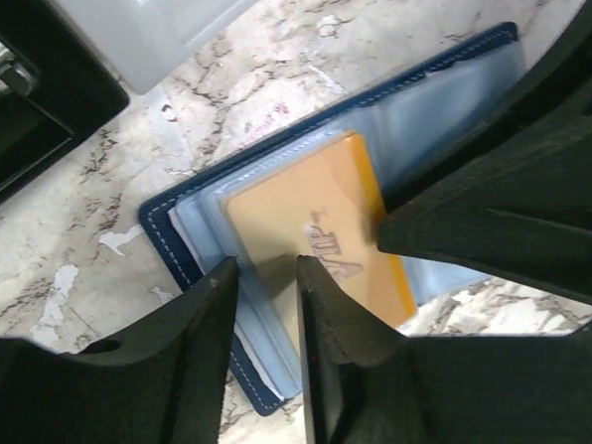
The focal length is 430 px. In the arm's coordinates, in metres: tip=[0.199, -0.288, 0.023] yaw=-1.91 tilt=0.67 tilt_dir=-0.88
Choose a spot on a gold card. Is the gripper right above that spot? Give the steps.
Gold card: pixel (309, 213)
Spot straight below the gripper: (261, 258)
Offset right in the picture ≈ 0.018 m
Offset up in the picture ≈ 0.016 m
Picture right, in the arm's axes = (cos(yaw), sin(yaw)) = (cos(-1.91), sin(-1.91)) = (-0.333, -0.943)
Picture up, in the arm's axes = (-sin(yaw), cos(yaw)) = (0.943, -0.333)
Move = offset right · picture right + offset up · picture up = 0.018 · (-0.333, -0.943) + 0.016 · (0.943, -0.333) = (0.009, -0.022) m
Goal = tip + move = (0.199, -0.288) + (0.009, -0.022) = (0.208, -0.310) m
Distance to move = √(0.009² + (-0.022)²) = 0.024 m
Lined up (within 0.02 m)? 0.024 ≥ 0.02, so no
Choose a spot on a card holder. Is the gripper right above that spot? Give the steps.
Card holder: pixel (452, 111)
Spot straight below the gripper: (261, 258)
Offset right in the picture ≈ 0.079 m
Offset up in the picture ≈ 0.049 m
Picture right, in the arm's axes = (cos(yaw), sin(yaw)) = (cos(-1.91), sin(-1.91)) = (-0.333, -0.943)
Picture up, in the arm's axes = (-sin(yaw), cos(yaw)) = (0.943, -0.333)
Move = offset right · picture right + offset up · picture up = 0.079 · (-0.333, -0.943) + 0.049 · (0.943, -0.333) = (0.020, -0.091) m
Goal = tip + move = (0.199, -0.288) + (0.020, -0.091) = (0.219, -0.379) m
Distance to move = √(0.020² + (-0.091)²) = 0.093 m
Lined up (within 0.02 m)? 0.093 ≥ 0.02, so no
